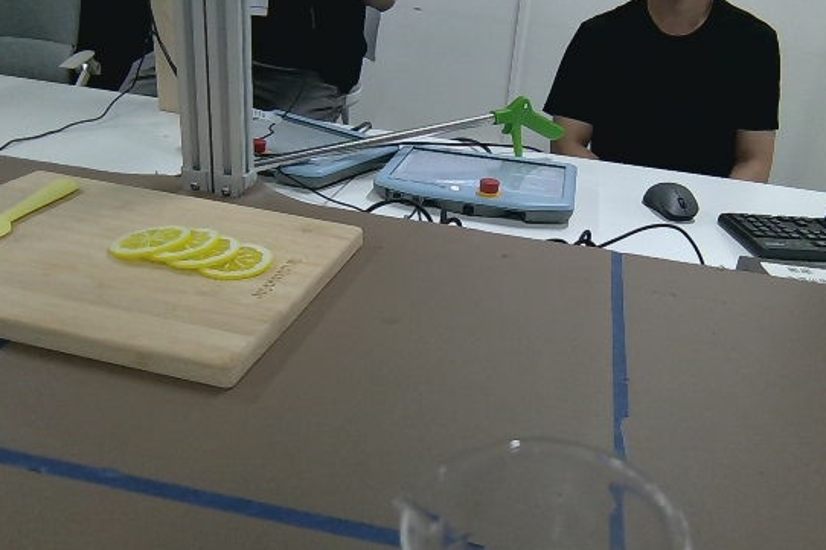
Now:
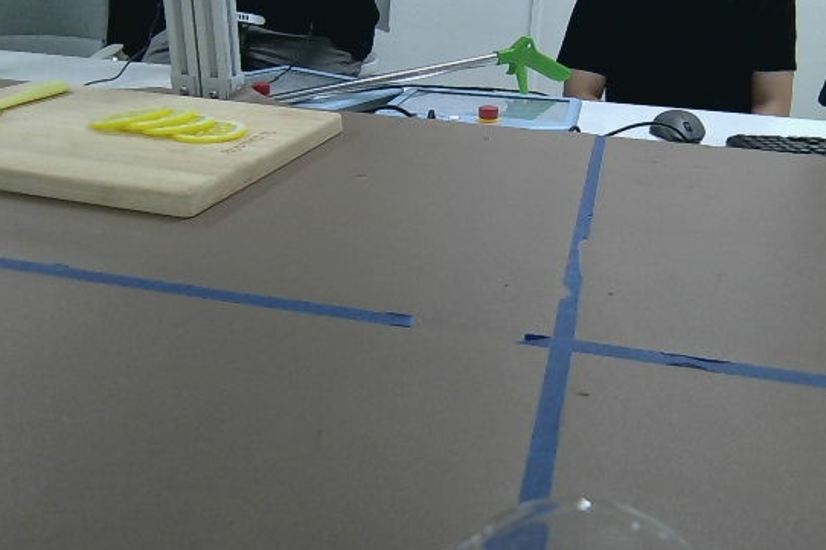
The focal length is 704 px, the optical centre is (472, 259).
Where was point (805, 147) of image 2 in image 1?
[795, 230]
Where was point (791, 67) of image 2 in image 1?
[774, 127]
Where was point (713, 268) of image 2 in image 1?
[753, 463]
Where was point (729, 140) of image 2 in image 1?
[720, 220]
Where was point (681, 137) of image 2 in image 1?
[676, 216]
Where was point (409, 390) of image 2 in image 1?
out of view
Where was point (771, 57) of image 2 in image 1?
[755, 117]
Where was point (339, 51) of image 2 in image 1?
[326, 84]
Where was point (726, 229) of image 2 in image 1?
[755, 400]
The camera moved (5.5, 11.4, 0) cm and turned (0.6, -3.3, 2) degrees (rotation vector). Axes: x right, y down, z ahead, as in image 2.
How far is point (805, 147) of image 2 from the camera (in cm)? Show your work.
Same point in image 1: (795, 230)
Lens distortion: small
With the camera's turn undone = (795, 230) rotated by (-0.6, 3.3, -2) degrees = (844, 224)
Disparity in y = 224 − 147 = 77 px
Pixels from centre = 224 − 259 = -35 px
Depth = (focal length × move down − pixels from centre × move ahead) ÷ disparity = (704 × 11.4 − (-35) × 0) ÷ 77 = (8025.6 − 0) ÷ 77 = 8025.6 ÷ 77 = 104.2 cm
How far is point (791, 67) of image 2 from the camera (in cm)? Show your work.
Same point in image 1: (774, 127)
Lens distortion: small
With the camera's turn undone = (774, 127) rotated by (-0.6, 3.3, -2) degrees = (818, 120)
Disparity in y = 120 − 67 = 53 px
Pixels from centre = 120 − 259 = -139 px
Depth = (focal length × move down − pixels from centre × move ahead) ÷ disparity = (704 × 11.4 − (-139) × 0) ÷ 53 = (8025.6 − 0) ÷ 53 = 8025.6 ÷ 53 = 151.4 cm
